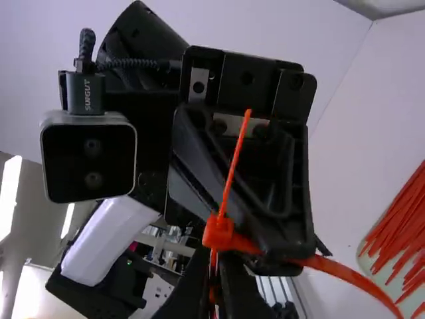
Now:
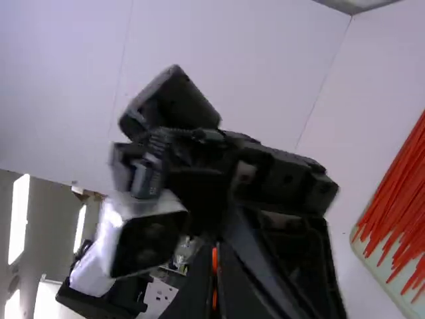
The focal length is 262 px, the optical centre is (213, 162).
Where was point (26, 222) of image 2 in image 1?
[15, 204]
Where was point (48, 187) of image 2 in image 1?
[40, 170]
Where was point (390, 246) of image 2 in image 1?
[401, 266]
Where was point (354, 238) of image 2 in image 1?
[362, 252]
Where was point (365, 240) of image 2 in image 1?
[373, 256]
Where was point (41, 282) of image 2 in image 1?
[25, 265]
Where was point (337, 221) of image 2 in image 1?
[343, 231]
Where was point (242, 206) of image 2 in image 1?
moved
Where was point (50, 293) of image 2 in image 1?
[35, 277]
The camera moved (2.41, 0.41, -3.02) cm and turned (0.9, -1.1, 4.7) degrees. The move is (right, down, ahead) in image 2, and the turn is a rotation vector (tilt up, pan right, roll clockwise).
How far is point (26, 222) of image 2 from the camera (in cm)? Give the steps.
In image 1: (15, 204)
Lens distortion: small
With the camera's turn undone = (15, 204) rotated by (-0.9, 1.1, -4.7) degrees = (26, 223)
Disparity in y = 223 - 222 = 1 px, too small to triangulate
Depth ≈ 297.5 cm
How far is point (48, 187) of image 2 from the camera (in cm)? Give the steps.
In image 1: (40, 170)
Lens distortion: small
With the camera's turn undone = (40, 170) rotated by (-0.9, 1.1, -4.7) degrees = (48, 188)
Disparity in y = 188 - 187 = 1 px, too small to triangulate
Depth ≈ 315.9 cm
